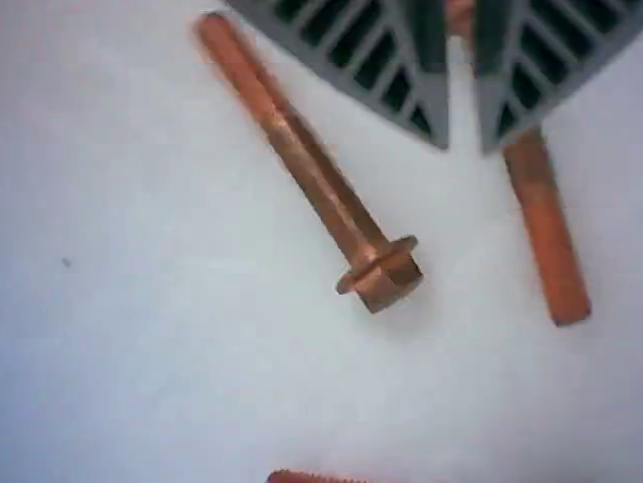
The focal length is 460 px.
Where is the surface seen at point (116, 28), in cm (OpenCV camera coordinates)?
(-10.1, -10.5, 22.6)

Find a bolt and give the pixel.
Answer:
[544,231]

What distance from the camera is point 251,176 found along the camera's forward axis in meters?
0.230

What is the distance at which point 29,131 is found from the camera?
218 mm

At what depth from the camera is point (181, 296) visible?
0.222 meters

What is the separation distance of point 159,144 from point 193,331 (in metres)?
0.093

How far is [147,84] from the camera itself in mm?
226

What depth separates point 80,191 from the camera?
0.219 meters

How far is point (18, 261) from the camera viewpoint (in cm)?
21.4

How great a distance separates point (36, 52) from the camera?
22.0 centimetres

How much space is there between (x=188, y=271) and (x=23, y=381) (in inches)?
3.48

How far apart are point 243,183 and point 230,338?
3.03 inches

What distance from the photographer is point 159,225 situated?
0.730ft

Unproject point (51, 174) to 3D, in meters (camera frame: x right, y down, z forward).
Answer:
(-0.128, -0.032, 0.218)

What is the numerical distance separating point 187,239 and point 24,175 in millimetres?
81
